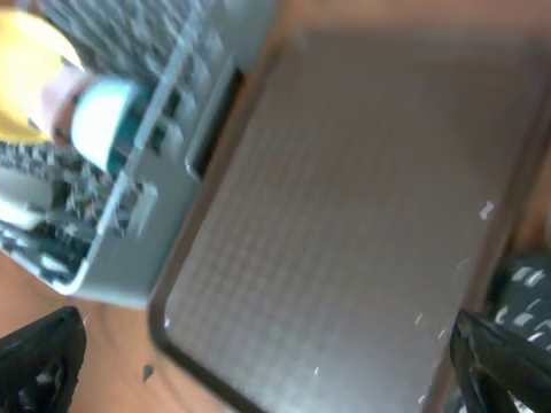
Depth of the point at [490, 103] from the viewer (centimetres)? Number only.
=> 32.7
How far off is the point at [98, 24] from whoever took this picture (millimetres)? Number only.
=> 580
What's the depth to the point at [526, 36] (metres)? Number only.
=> 0.330
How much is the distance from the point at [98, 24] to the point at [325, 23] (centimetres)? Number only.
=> 37.8
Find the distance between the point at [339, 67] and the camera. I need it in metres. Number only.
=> 0.409
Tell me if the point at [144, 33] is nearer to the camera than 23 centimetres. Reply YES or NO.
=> NO
